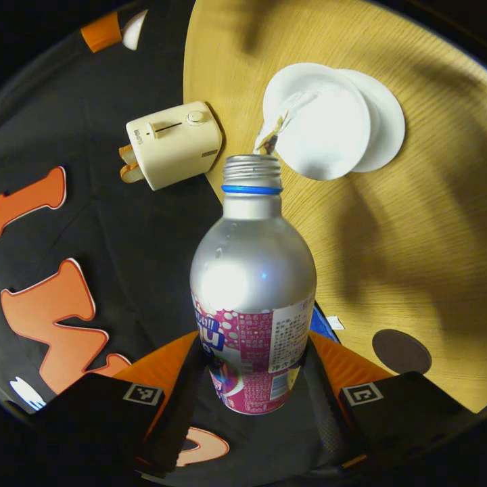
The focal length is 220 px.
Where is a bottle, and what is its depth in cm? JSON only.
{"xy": [253, 266], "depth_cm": 8.1}
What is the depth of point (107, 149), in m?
0.340
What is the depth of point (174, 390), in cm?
6.9
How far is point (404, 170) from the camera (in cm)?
11.4
